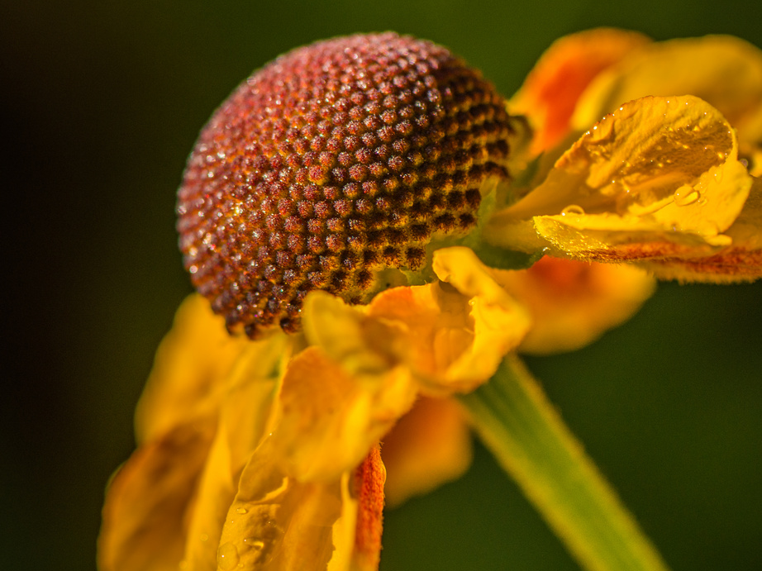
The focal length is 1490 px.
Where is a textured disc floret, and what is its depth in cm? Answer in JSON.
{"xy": [335, 172], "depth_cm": 7.8}
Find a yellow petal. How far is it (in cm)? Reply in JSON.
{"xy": [219, 499], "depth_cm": 8.2}
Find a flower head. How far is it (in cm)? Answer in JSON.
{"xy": [409, 303], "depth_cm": 7.5}
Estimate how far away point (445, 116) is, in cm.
8.0
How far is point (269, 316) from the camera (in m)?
0.08
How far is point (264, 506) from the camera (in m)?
0.07
